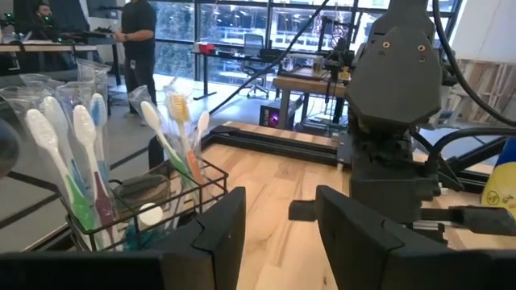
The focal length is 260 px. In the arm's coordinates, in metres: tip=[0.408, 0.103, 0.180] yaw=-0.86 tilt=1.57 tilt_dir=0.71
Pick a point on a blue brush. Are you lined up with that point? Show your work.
Blue brush: pixel (97, 105)
Going straight down, the gripper lands: below the picture
Error right in the picture ≈ -0.161 m
Error up in the picture ≈ 0.140 m
Picture right, in the arm's axes = (cos(yaw), sin(yaw)) = (cos(-0.86), sin(-0.86)) = (0.652, -0.758)
Picture up, in the arm's axes = (-sin(yaw), cos(yaw)) = (0.758, 0.652)
Move = error right · picture right + error up · picture up = -0.161 · (0.652, -0.758) + 0.140 · (0.758, 0.652) = (0.001, 0.213) m
New position = tip + move = (0.408, 0.103) + (0.001, 0.213) = (0.409, 0.316) m
Distance to move = √(0.001² + 0.213²) = 0.213 m
Lined up (within 0.02 m)? 0.213 ≥ 0.02, so no
